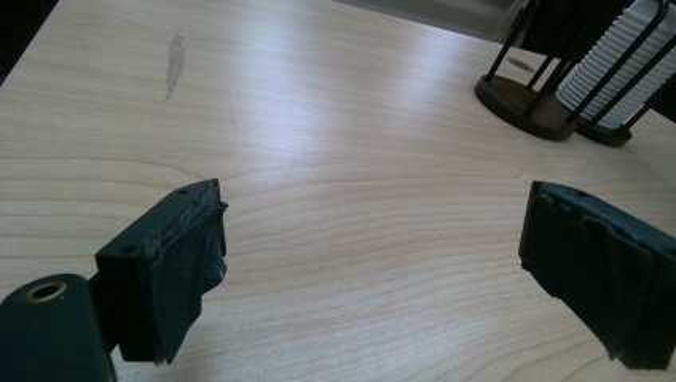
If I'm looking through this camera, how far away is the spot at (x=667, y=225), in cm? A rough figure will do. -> roughly 27 cm
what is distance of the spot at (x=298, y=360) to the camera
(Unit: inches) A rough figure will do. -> roughly 4 in
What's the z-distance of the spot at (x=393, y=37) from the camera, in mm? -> roughly 419 mm
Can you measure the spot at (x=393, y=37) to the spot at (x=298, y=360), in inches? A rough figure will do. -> roughly 16 in
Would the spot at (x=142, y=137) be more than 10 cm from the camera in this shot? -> yes
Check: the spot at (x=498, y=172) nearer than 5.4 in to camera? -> no
